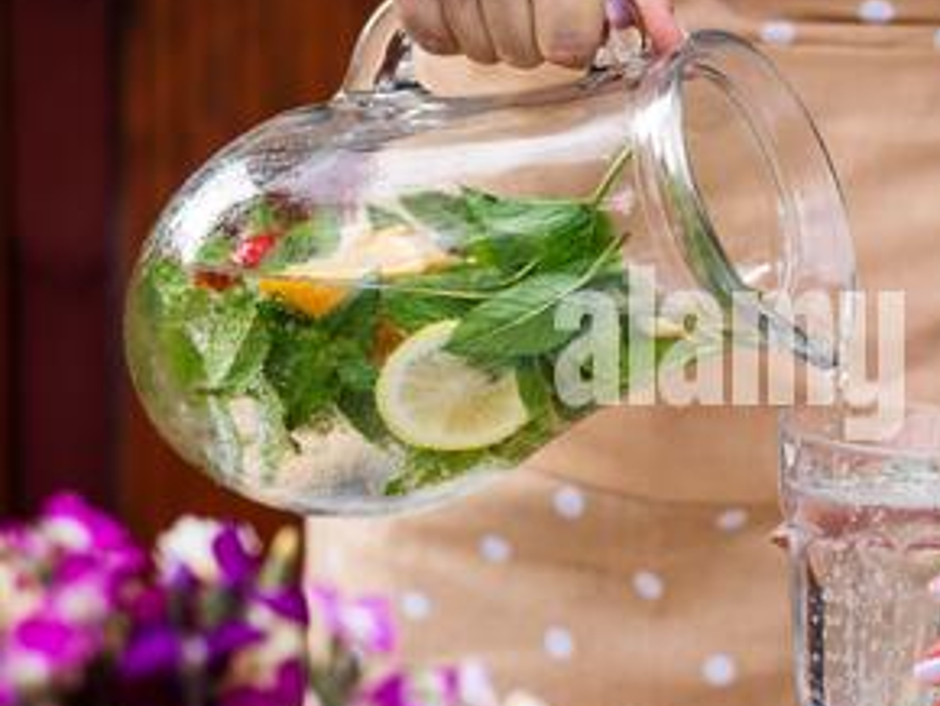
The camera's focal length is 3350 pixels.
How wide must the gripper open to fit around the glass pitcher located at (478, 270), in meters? It's about 0.143 m across.
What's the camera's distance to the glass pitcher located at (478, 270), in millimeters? It's 999 mm away.
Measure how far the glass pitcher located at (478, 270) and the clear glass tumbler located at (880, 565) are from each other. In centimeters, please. roughly 16.8 cm
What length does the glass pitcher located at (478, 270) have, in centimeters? My estimate is 22.0 cm.
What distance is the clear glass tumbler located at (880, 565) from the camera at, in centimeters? 106.8 cm from the camera.
